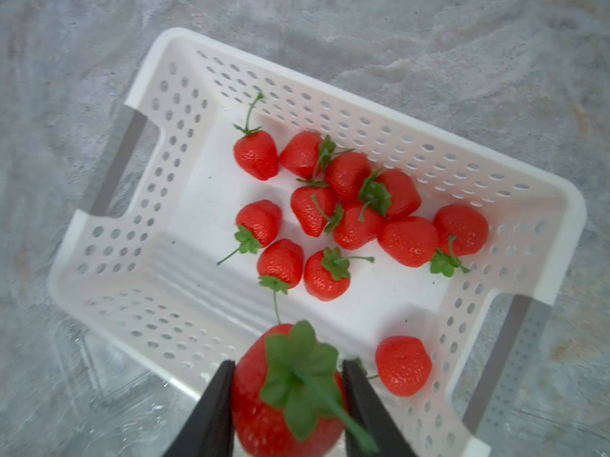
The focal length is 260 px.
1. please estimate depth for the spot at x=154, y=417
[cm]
24.9 centimeters.
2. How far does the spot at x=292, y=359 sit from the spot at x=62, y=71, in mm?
412 millimeters.
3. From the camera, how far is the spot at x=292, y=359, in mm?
77 millimeters.
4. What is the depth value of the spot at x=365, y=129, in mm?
193 millimeters.
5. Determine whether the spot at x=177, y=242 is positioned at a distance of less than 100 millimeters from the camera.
No.
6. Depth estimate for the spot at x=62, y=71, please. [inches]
11.5 inches.
